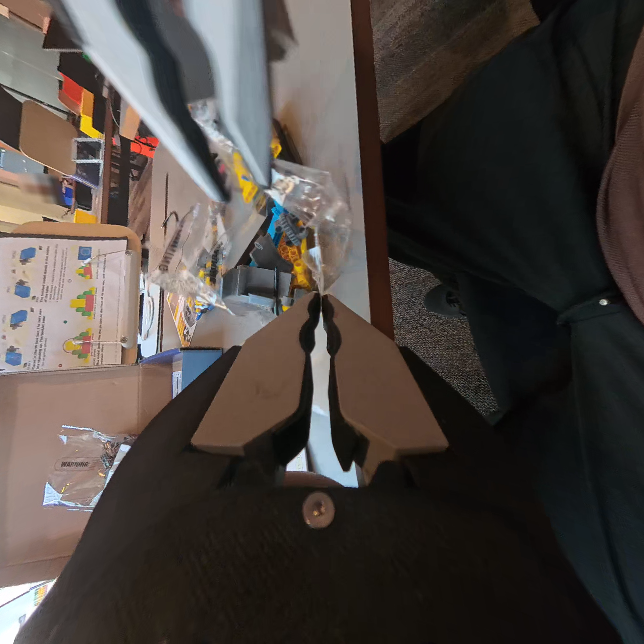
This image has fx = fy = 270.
What is the range offset of the point at 560,351 behind the point at 633,414? Reply in plain English.

The depth offset of the point at 560,351 relative to the point at 633,414 is 92 millimeters.

Quick one: depth of the point at 584,445? Reply in plain English.

The scene depth at the point at 584,445 is 204 millimeters.

For the log: distance between the point at 549,447 and the point at 560,351? Reply in plain English.

The point at 549,447 and the point at 560,351 sit about 100 millimeters from each other.

please estimate depth for the point at 529,243
Reply in plain English.

The point at 529,243 sits 225 millimeters from the camera.

Please tell me the depth of the point at 549,447 as seen from the camera. Reply in plain English.

In this image, the depth of the point at 549,447 is roughly 226 millimeters.

